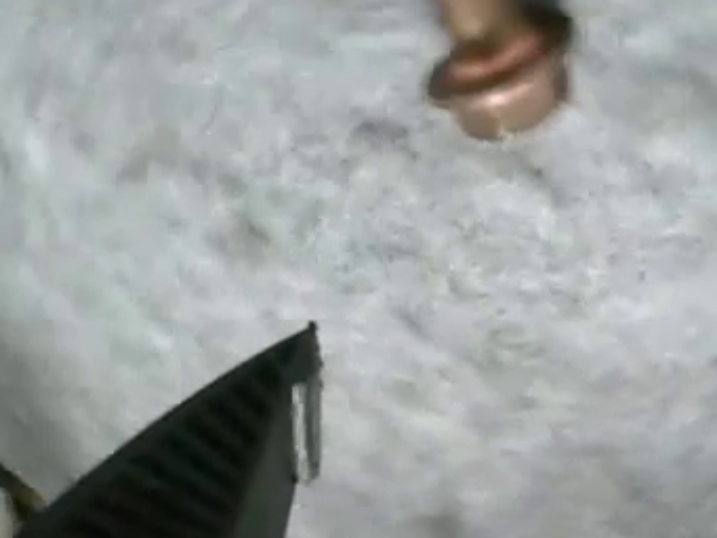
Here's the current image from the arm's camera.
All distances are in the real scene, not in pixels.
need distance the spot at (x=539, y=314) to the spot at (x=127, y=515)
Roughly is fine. 84 mm
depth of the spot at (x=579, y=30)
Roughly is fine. 122 mm
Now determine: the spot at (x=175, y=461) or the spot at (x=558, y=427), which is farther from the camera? the spot at (x=558, y=427)
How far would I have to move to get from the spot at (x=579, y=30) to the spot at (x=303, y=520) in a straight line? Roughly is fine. 134 mm
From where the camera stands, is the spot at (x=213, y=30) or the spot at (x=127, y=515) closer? the spot at (x=127, y=515)
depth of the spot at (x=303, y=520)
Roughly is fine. 216 mm
